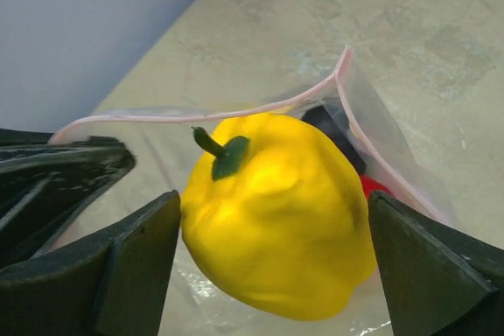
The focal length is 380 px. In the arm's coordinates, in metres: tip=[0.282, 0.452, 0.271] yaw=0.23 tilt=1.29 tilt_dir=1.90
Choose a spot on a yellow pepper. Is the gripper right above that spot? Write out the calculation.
Yellow pepper: pixel (277, 213)
Going straight down, the gripper lands at: (274, 201)
Offset right in the image ≈ 0.007 m
Offset up in the image ≈ -0.009 m
Image right, in the arm's axes = (cos(yaw), sin(yaw)) = (cos(0.23), sin(0.23)) = (0.974, 0.228)
Image up, in the arm's axes = (-sin(yaw), cos(yaw)) = (-0.228, 0.974)
Move = offset right · image right + offset up · image up = 0.007 · (0.974, 0.228) + (-0.009) · (-0.228, 0.974) = (0.009, -0.007) m
New position = tip + move = (0.282, 0.452) + (0.009, -0.007) = (0.291, 0.445) m
Length of the move = √(0.009² + (-0.007)²) = 0.011 m
Lined up (within 0.02 m)? 0.011 < 0.02, so yes
